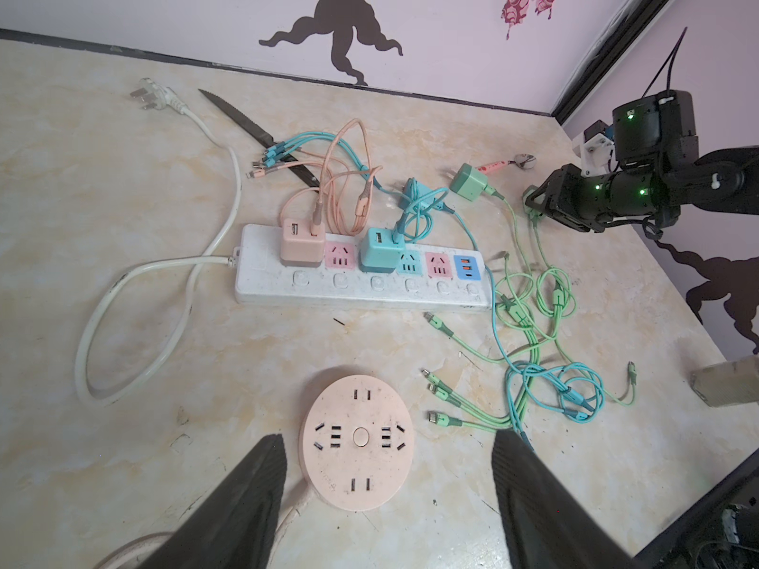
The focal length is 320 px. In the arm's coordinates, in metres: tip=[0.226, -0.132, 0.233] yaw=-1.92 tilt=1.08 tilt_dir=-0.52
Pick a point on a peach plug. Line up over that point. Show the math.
Peach plug: pixel (301, 243)
Spot straight below the gripper: (308, 480)
Gap right in the image ≈ -0.036 m
Gap up in the image ≈ 0.176 m
Image right, in the arm's axes = (cos(yaw), sin(yaw)) = (cos(-1.92), sin(-1.92)) = (-0.342, -0.940)
Image up, in the arm's axes = (-sin(yaw), cos(yaw)) = (0.940, -0.342)
Move = gap right × image right + gap up × image up = -0.036 × (-0.342, -0.940) + 0.176 × (0.940, -0.342) = (0.178, -0.026) m
New position = tip + move = (0.226, -0.132) + (0.178, -0.026) = (0.404, -0.158) m
Distance to move = √(0.178² + (-0.026)²) = 0.180 m
Already lined up (within 0.02 m)? 0.180 ≥ 0.02, so no
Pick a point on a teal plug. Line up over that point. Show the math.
Teal plug: pixel (378, 248)
Spot straight below the gripper: (308, 480)
Gap right in the image ≈ 0.039 m
Gap up in the image ≈ 0.189 m
Image right, in the arm's axes = (cos(yaw), sin(yaw)) = (cos(-1.92), sin(-1.92)) = (-0.342, -0.940)
Image up, in the arm's axes = (-sin(yaw), cos(yaw)) = (0.940, -0.342)
Move = gap right × image right + gap up × image up = 0.039 × (-0.342, -0.940) + 0.189 × (0.940, -0.342) = (0.164, -0.101) m
New position = tip + move = (0.226, -0.132) + (0.164, -0.101) = (0.390, -0.233) m
Distance to move = √(0.164² + (-0.101)²) = 0.193 m
Already lined up (within 0.02 m)? 0.193 ≥ 0.02, so no
